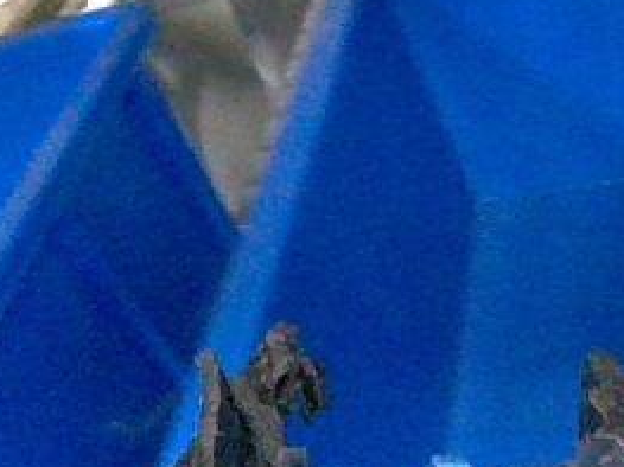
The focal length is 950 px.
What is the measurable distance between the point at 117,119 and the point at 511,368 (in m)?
0.22

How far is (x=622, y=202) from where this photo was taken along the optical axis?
19.35 inches

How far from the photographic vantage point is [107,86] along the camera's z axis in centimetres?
43.6

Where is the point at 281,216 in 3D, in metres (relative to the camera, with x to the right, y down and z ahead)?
(-0.010, -0.006, 0.309)

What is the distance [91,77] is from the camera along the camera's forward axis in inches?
17.46

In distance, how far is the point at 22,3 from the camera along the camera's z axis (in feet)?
3.12

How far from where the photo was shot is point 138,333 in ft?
1.44

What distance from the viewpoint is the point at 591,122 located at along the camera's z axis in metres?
0.48

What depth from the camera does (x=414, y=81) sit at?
0.45 m

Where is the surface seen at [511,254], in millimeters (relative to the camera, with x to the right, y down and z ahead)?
(104, 11, 491)

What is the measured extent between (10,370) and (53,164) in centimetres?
8.6

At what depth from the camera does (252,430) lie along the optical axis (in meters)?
0.08

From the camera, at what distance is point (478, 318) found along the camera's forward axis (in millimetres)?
468

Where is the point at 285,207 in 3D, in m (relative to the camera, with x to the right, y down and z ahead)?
(-0.008, -0.009, 0.313)
